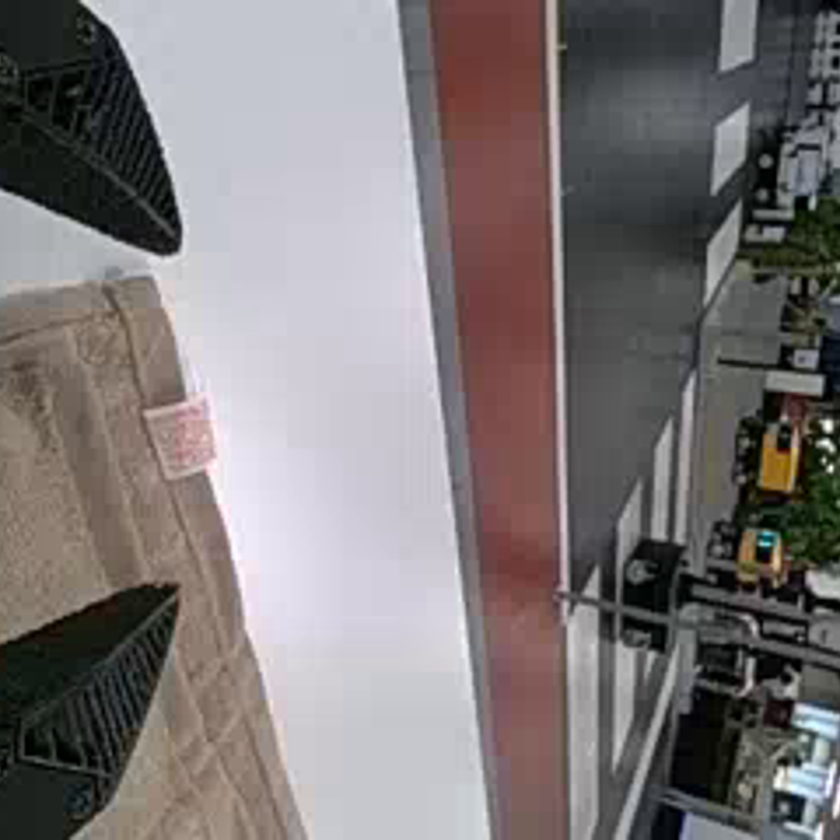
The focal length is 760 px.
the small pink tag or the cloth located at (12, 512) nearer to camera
The cloth is nearer.

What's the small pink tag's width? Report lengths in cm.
It measures about 1.8cm.

